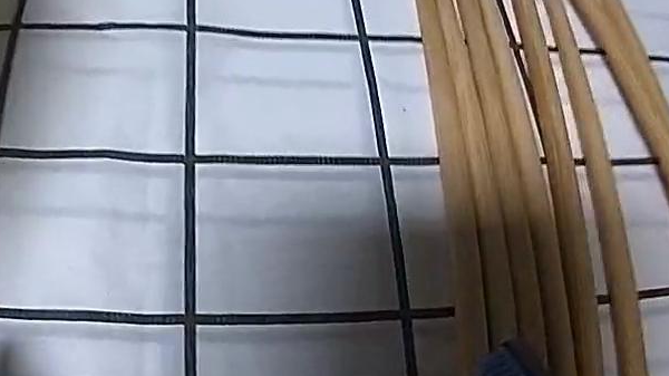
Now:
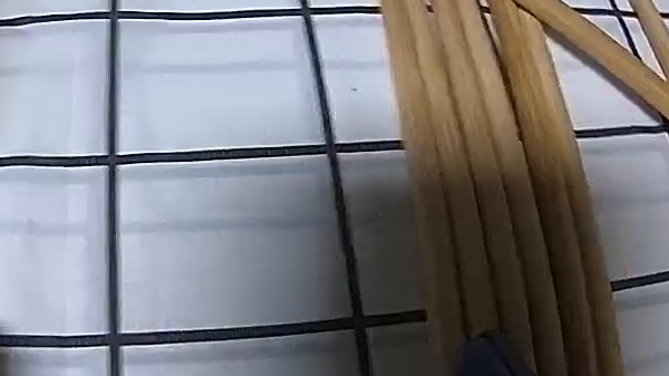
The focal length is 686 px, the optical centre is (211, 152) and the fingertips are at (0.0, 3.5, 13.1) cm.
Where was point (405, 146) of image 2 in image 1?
[441, 164]
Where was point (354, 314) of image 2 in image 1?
[401, 306]
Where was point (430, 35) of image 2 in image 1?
[466, 65]
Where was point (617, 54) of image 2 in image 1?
[635, 92]
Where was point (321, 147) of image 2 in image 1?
[374, 159]
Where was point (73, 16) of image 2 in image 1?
[153, 25]
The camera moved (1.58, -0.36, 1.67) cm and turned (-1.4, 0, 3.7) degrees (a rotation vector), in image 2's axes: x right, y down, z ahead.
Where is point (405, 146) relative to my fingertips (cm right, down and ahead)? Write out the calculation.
Same point in image 1: (441, 164)
Lens distortion: too large to triangulate
Depth ≈ 14.7 cm
Right of the camera = (x - centre x) * depth / focal length = (405 - 211) * 14.7 / 686 = 4.2 cm
Down from the camera = (y - centre y) * depth / focal length = (146 - 152) * 14.7 / 686 = -0.1 cm
Offset = (right, down, depth) - fingertips = (4.2, -0.1, 14.7) - (0.0, 3.5, 13.1) = (4.2, -3.6, 1.6) cm
Between the fingers? no
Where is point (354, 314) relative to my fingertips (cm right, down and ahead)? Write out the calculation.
Same point in image 1: (401, 306)
Lens distortion: small
Without the rotation = (401, 306) rotated by (1.4, 0, -3.7) degrees = (409, 276)
Disparity in x = 409 - 354 = 55 px
Pixels from centre = 409 - 211 = 198 px
Depth = (focal length * move right - pixels from centre * move ahead) / disparity = (686 * 1.58 - 198 * 1.67) / 55 = (1083.88 - 330.66) / 55 = 753.22 / 55 = 13.7 cm
Right of the camera = (x - centre x) * depth / focal length = (354 - 211) * 13.7 / 686 = 2.9 cm
Down from the camera = (y - centre y) * depth / focal length = (314 - 152) * 13.7 / 686 = 3.2 cm
Offset = (right, down, depth) - fingertips = (2.9, 3.2, 13.7) - (0.0, 3.5, 13.1) = (2.9, -0.3, 0.6) cm
Between the fingers? maybe
